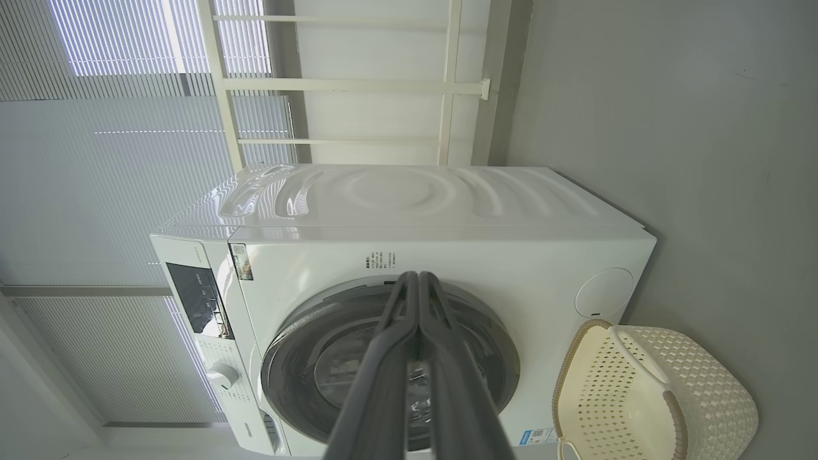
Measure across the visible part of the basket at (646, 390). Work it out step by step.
Physical span ≈ 26.9 cm
Edges: (555, 390), (745, 390)
Span in the image = 745 − 555 = 190 px
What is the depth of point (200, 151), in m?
1.18
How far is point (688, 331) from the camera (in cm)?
44.9
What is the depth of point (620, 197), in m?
0.59
